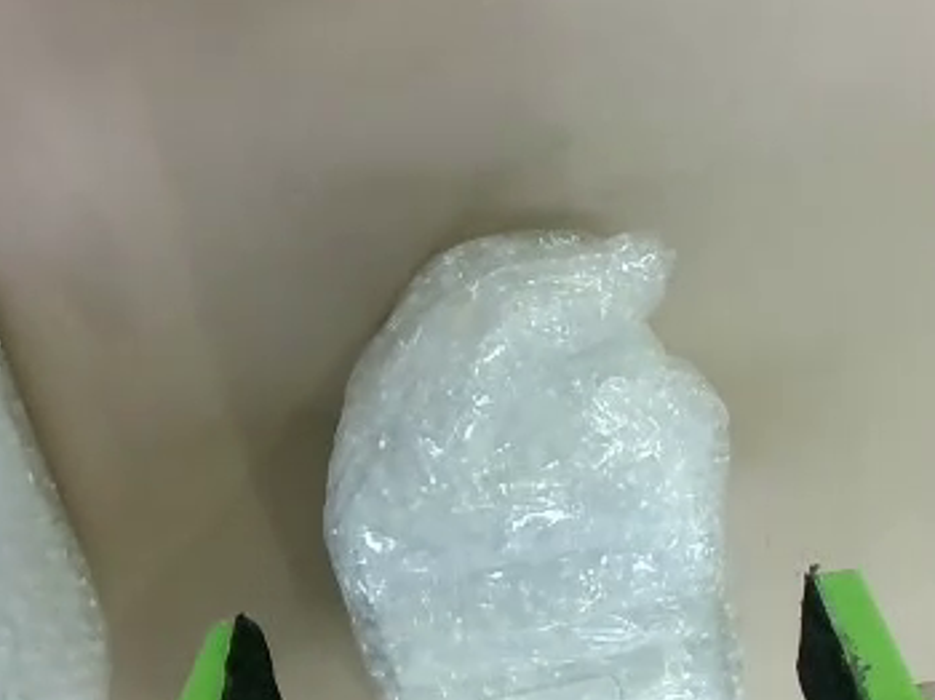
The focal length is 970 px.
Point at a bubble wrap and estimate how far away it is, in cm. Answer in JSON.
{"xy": [527, 479], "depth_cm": 12.0}
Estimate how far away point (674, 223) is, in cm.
19.5
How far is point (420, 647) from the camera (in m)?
0.129
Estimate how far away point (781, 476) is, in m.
0.213
